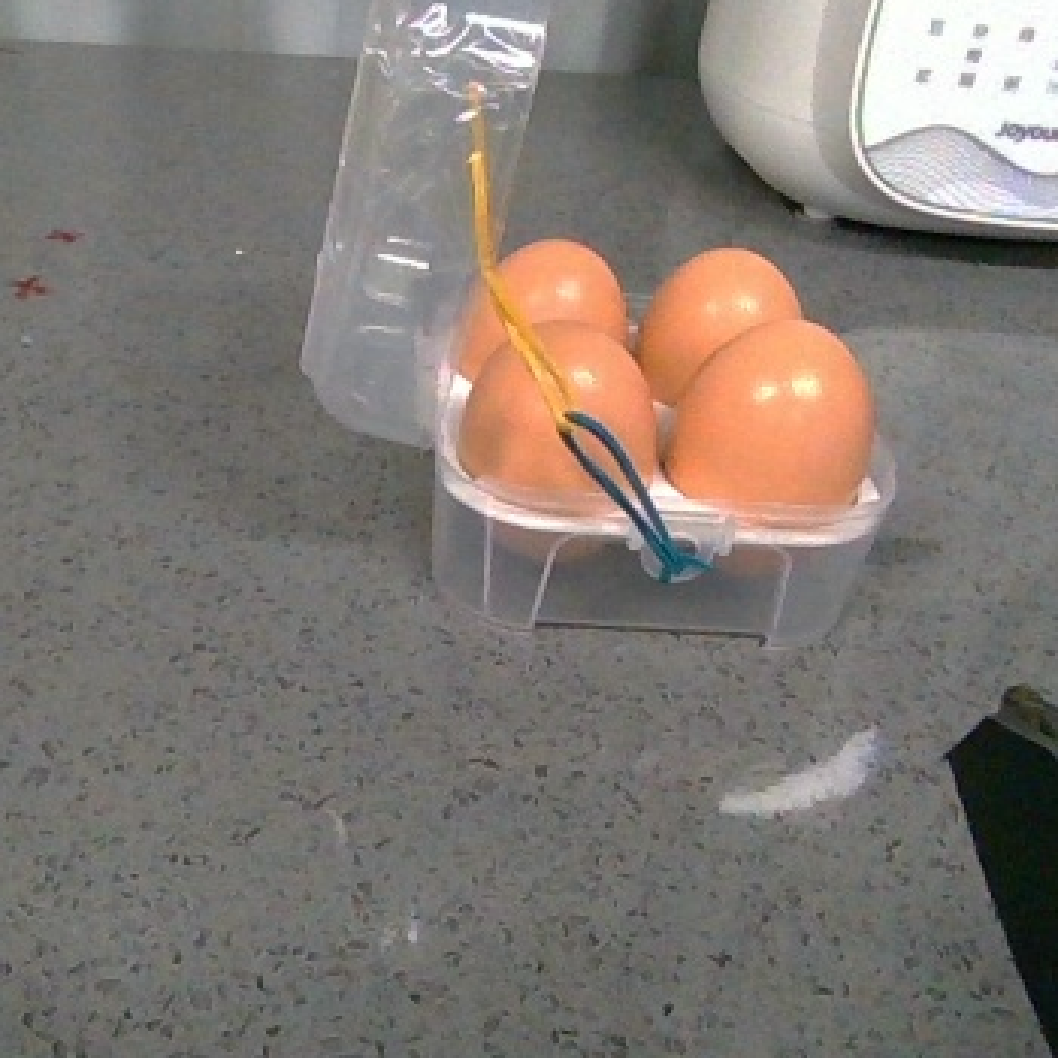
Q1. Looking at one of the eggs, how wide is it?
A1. Edge to edge, the eggs span 4.1 cm.

